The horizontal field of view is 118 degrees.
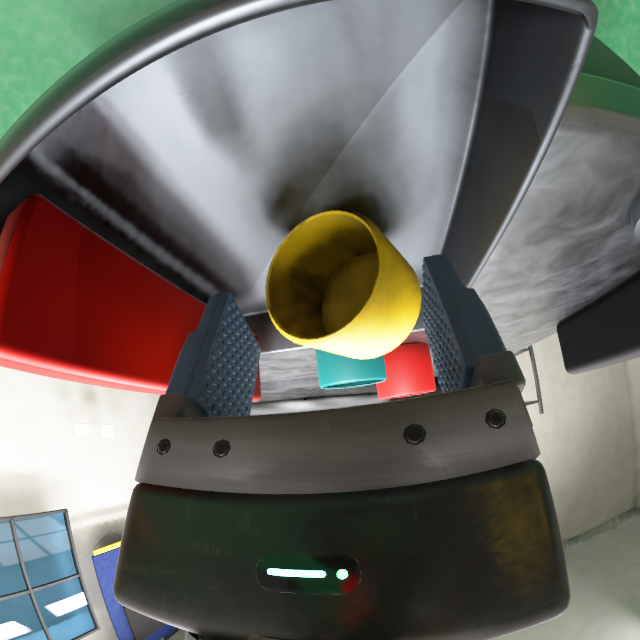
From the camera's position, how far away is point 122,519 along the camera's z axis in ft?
8.469

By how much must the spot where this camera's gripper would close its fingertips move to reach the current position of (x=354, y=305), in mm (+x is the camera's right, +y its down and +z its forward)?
(17, -4, 67)

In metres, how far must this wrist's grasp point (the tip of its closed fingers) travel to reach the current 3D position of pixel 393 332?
0.044

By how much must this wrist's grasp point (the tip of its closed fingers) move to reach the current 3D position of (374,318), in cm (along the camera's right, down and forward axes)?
(1.9, 0.4, 0.5)

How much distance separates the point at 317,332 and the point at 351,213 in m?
0.077

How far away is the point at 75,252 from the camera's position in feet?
0.297

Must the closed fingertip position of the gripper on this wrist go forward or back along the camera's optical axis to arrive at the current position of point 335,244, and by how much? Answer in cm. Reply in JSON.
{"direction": "forward", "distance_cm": 5.7}

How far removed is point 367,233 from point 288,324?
66 mm

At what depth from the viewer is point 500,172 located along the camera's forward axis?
0.095 metres

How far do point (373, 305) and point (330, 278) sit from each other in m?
0.086

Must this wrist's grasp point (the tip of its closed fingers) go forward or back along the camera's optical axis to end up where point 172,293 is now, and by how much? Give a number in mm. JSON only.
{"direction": "forward", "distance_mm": 24}

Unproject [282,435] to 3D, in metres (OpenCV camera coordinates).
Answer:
(-0.008, 0.026, 0.065)

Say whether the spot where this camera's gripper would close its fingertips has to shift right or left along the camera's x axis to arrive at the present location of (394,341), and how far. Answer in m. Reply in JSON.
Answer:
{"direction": "right", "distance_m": 0.036}

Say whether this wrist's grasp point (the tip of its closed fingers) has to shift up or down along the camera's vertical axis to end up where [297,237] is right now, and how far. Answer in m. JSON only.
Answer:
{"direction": "up", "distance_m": 0.042}

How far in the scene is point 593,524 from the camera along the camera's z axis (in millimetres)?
3140

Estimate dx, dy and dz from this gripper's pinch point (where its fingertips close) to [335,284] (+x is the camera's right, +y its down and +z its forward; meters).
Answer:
(0.005, -0.019, 0.079)

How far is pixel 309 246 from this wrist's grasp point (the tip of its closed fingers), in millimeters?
65

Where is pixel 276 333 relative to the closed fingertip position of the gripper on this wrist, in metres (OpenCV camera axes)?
(-0.046, 0.018, 0.158)

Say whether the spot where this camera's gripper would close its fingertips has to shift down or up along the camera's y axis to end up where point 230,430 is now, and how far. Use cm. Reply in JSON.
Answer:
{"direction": "down", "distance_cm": 3.1}

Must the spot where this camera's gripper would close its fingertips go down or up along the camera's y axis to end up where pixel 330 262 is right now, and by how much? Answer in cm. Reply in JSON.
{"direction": "up", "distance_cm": 3.3}
